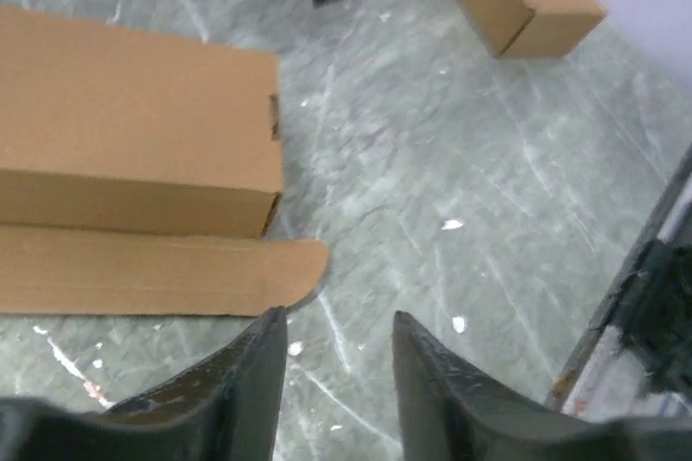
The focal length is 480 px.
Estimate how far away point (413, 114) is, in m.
0.358
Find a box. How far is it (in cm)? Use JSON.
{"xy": [530, 13], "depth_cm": 38.1}
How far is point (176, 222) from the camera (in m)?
0.243
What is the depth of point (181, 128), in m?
0.227
